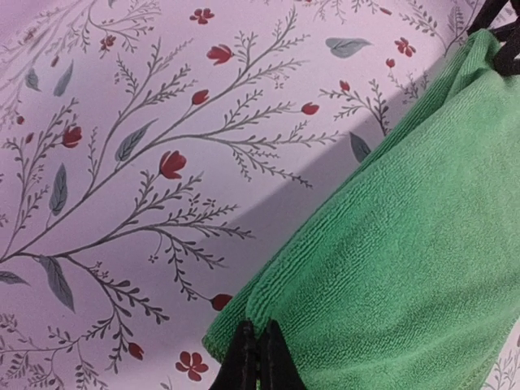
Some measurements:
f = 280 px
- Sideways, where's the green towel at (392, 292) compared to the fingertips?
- 6.2 cm right.
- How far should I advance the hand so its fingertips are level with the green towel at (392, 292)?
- Approximately 1.9 cm.
